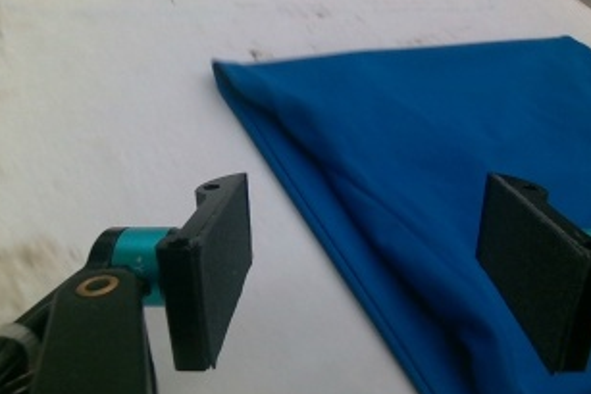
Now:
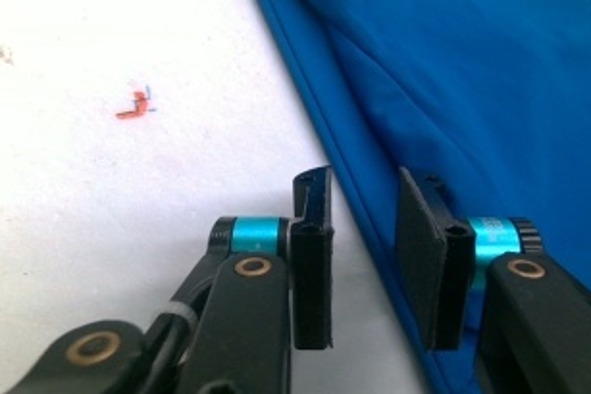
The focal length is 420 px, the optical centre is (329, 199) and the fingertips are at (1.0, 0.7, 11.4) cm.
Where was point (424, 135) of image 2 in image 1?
[422, 260]
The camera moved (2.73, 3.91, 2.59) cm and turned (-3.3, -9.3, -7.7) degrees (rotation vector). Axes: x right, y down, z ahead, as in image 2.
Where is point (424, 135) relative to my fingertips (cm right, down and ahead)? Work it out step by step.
In image 1: (422, 260)
Lens distortion: small
Corrected for the turn = (422, 260) rotated by (3.3, 9.3, 7.7) degrees = (488, 255)
Disparity in y = 255 - 135 = 120 px
Pixels from centre = 255 - 199 = 56 px
Depth = (focal length * move down - pixels from centre * move ahead) / disparity = (420 * 3.91 - 56 * 2.59) / 120 = (1642.2 - 145.04) / 120 = 1497.16 / 120 = 12.5 cm
Right of the camera = (x - centre x) * depth / focal length = (424 - 329) * 12.5 / 420 = 2.8 cm
Down from the camera = (y - centre y) * depth / focal length = (135 - 199) * 12.5 / 420 = -1.9 cm
Offset = (right, down, depth) - fingertips = (2.8, -1.9, 12.5) - (1.0, 0.7, 11.4) = (1.8, -2.6, 1.1) cm
Is that point where the fingertips would close? no
